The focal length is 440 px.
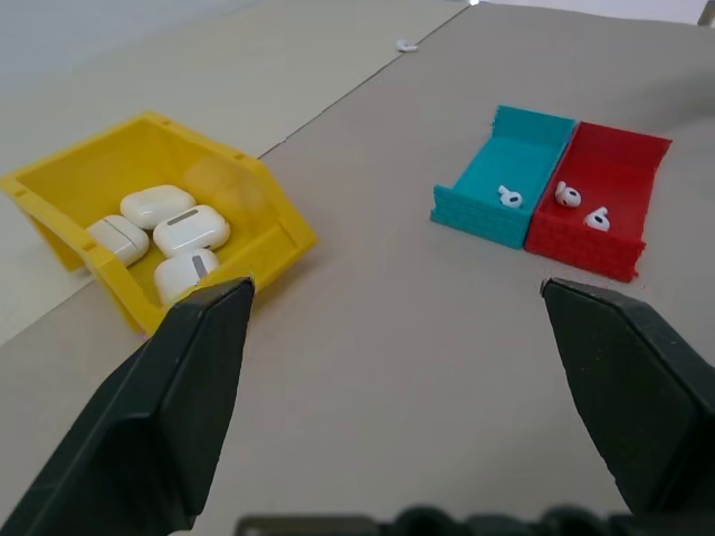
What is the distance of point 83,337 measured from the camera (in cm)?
27.4

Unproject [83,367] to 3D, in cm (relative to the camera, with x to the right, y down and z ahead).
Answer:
(-16.2, 5.8, 25.9)

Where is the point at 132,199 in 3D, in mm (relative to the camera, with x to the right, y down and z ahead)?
(-167, -53, 327)

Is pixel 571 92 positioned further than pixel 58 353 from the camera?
Yes

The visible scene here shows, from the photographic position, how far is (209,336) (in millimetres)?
74

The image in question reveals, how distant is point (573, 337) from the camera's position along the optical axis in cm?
8.9

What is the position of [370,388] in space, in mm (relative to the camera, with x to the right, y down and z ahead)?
(8, 64, 241)

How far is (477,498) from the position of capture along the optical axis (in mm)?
198

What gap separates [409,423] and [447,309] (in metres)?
0.079

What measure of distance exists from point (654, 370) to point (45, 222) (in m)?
0.286

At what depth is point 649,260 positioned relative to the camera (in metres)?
0.294

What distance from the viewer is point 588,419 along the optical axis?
0.083m

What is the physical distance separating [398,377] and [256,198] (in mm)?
144

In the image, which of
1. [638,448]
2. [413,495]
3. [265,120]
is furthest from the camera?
[265,120]

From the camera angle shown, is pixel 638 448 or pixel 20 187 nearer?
pixel 638 448

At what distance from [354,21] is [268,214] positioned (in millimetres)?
500

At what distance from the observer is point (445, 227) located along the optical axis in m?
0.331

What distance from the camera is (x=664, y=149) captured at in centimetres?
35.0

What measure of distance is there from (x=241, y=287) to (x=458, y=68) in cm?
52.1

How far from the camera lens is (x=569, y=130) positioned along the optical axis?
0.376 m

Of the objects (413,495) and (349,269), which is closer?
(413,495)

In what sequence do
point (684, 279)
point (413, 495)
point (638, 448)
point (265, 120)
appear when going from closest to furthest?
point (638, 448) → point (413, 495) → point (684, 279) → point (265, 120)

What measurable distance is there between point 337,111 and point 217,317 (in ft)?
1.396
